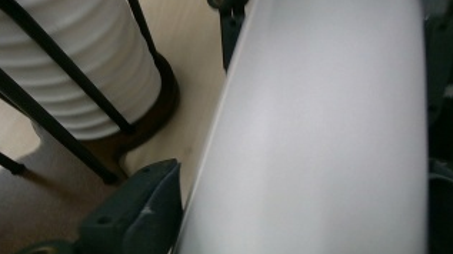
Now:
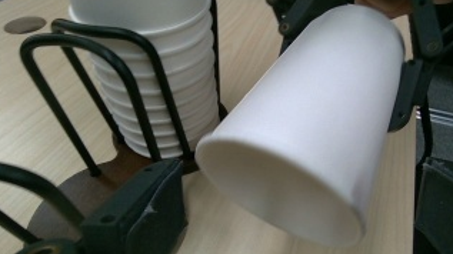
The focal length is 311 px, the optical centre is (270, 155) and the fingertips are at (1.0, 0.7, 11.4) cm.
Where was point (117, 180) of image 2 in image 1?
[47, 174]
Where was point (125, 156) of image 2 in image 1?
[51, 143]
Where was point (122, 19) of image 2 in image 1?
out of view
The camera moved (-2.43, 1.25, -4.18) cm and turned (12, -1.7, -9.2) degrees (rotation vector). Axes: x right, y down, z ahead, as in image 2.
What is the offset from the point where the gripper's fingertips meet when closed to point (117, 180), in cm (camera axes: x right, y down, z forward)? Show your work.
In image 1: (47, 174)
Lens distortion: small
Without the rotation = (47, 174) rotated by (-12, 1.7, 9.2) degrees = (50, 204)
Parallax in x = 50 - 117 = -67 px
Pixels from centre = 50 - 270 = -220 px
Depth = (focal length * move right - pixels from centre * move ahead) / parallax = (311 * (-2.43) - (-220) * (-4.18)) / (-67) = (-755.73 - 919.6) / (-67) = -1675.33 / (-67) = 25.0 cm
Right of the camera = (x - centre x) * depth / focal length = (117 - 270) * 25.0 / 311 = -12.3 cm
Down from the camera = (y - centre y) * depth / focal length = (180 - 155) * 25.0 / 311 = 2.0 cm
Offset = (right, down, depth) - fingertips = (-12.3, 2.0, 25.0) - (1.0, 0.7, 11.4) = (-13.3, 1.3, 13.6) cm
Would closing now pinch that exact spot? no
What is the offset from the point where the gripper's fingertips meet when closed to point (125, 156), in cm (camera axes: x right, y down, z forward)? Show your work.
In image 1: (51, 143)
Lens distortion: small
Without the rotation = (51, 143) rotated by (-12, 1.7, 9.2) degrees = (63, 174)
Parallax in x = 63 - 125 = -62 px
Pixels from centre = 63 - 270 = -207 px
Depth = (focal length * move right - pixels from centre * move ahead) / parallax = (311 * (-2.43) - (-207) * (-4.18)) / (-62) = (-755.73 - 865.26) / (-62) = -1620.99 / (-62) = 26.1 cm
Right of the camera ~ -12.3 cm
Down from the camera ~ 0.0 cm
Offset = (right, down, depth) - fingertips = (-12.3, 0.0, 26.1) - (1.0, 0.7, 11.4) = (-13.3, -0.7, 14.7) cm
Would closing now pinch that exact spot? no
